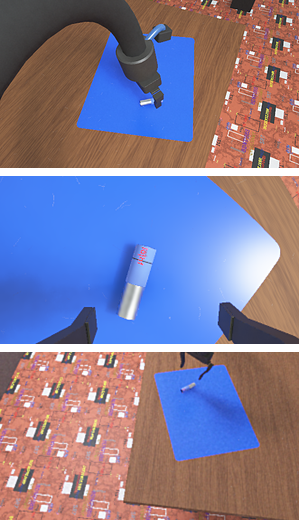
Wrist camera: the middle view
Q: What move in the plane normal to the approach direction makes the tool tip face the battery head-on? Use millimeters.
A: left by 15, up by 6
Q: find the forward offset of the battery from the fingertips along the tool axis
Use millimeters. Just the number.
A: 58
